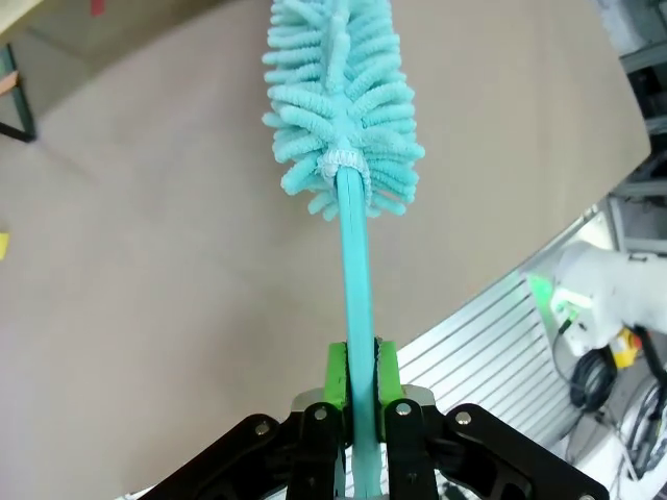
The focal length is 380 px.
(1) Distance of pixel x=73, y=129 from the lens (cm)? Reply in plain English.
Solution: Roughly 29.3 cm from the viewpoint.
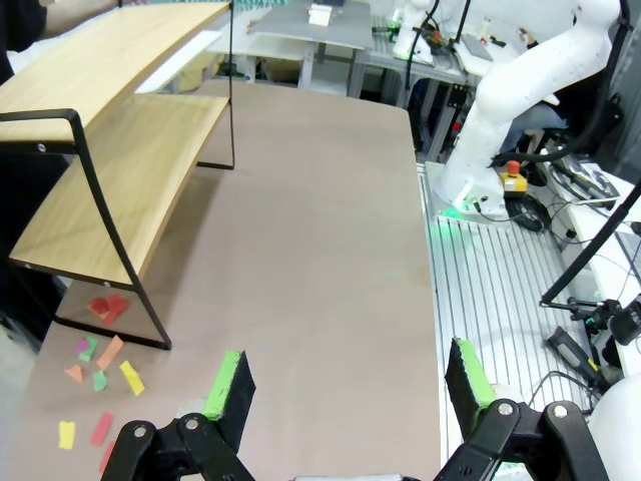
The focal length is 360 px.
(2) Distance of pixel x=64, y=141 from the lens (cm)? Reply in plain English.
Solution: Roughly 20.7 cm from the viewpoint.
